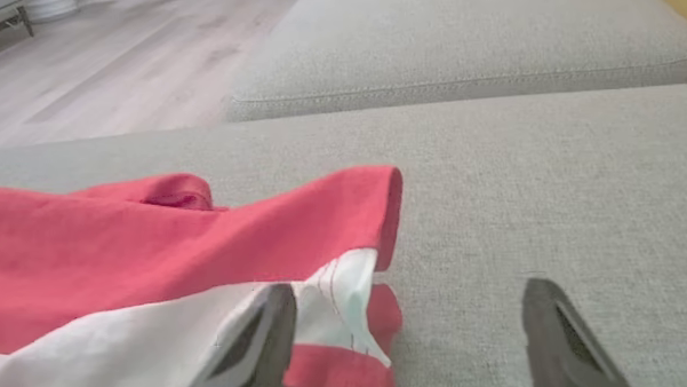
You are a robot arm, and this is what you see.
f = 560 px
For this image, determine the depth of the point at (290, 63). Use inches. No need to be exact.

26 in

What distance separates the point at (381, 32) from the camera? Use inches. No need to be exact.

26 in

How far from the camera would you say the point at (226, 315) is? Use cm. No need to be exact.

19 cm

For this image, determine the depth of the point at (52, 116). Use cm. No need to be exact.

184 cm

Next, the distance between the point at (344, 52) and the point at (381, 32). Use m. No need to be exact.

0.05 m

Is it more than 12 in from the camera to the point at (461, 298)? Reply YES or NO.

NO

